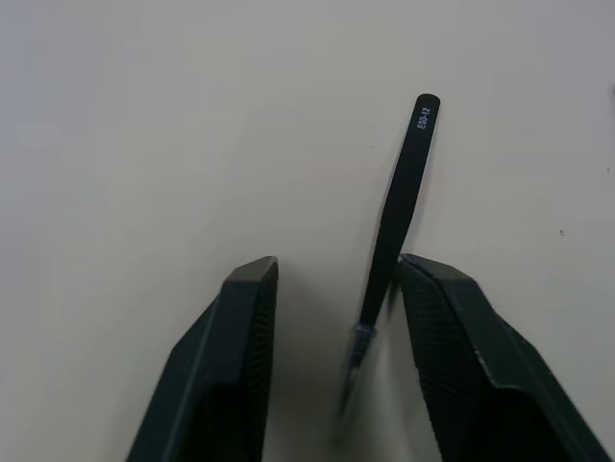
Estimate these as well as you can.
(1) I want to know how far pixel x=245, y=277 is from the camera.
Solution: 76 millimeters
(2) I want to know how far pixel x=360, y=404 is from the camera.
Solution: 87 millimeters
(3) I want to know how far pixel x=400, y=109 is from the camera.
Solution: 134 millimeters
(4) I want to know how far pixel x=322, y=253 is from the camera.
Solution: 104 millimeters
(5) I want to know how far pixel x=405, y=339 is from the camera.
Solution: 95 millimeters
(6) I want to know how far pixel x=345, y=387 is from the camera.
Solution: 89 millimeters
